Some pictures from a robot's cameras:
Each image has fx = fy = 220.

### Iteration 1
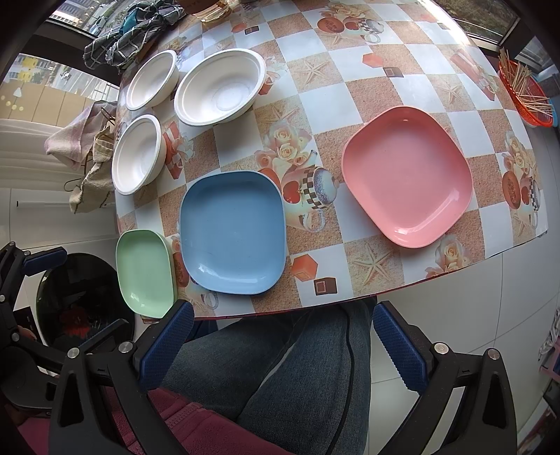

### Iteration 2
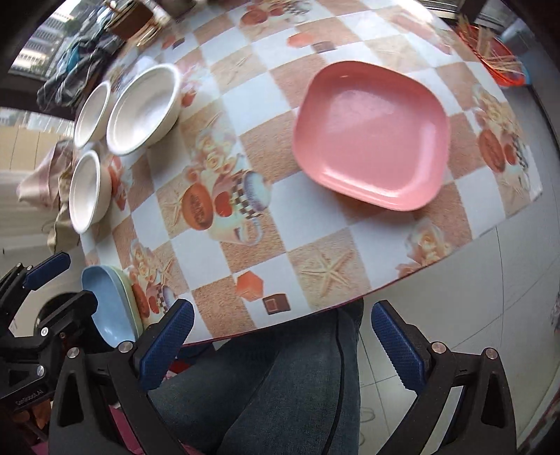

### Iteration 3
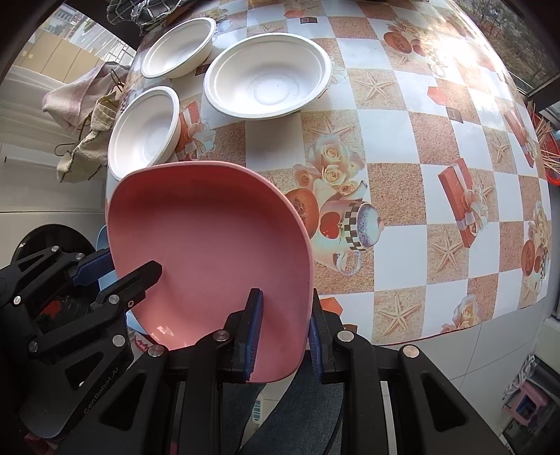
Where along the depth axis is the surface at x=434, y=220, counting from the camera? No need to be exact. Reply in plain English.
Roughly 19 cm from the viewpoint.
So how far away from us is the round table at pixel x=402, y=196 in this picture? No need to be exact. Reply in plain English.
19 cm, roughly.
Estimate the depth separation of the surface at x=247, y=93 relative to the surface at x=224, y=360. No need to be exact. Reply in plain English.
14 cm more distance.
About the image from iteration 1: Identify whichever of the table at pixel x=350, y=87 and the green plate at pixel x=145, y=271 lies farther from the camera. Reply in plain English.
The green plate, I'd say.
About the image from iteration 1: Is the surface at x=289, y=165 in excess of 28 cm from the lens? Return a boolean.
false
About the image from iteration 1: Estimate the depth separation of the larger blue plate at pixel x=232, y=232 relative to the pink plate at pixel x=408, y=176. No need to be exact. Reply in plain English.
It's 7 cm deeper.
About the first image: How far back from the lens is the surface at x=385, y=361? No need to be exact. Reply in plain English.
About 69 cm.
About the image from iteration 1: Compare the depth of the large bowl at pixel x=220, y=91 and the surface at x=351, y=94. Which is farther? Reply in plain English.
It would be the large bowl at pixel x=220, y=91.
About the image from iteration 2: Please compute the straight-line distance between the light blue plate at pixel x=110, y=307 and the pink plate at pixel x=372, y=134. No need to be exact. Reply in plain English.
That's roughly 44 cm.
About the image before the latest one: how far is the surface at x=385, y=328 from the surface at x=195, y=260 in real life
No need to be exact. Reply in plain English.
That's roughly 20 cm.
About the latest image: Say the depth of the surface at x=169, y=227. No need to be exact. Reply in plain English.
About 13 cm.
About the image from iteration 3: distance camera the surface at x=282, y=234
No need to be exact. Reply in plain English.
It's 11 cm away.
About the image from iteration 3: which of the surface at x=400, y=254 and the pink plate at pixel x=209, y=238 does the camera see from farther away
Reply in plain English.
That would be the surface at x=400, y=254.
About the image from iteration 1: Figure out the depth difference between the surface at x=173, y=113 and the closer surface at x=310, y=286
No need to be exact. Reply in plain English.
My estimate is 3 cm.
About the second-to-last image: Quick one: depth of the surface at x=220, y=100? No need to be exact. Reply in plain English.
Estimated at 21 cm.
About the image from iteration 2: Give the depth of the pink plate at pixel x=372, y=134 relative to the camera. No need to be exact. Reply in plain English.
Maybe 18 cm.
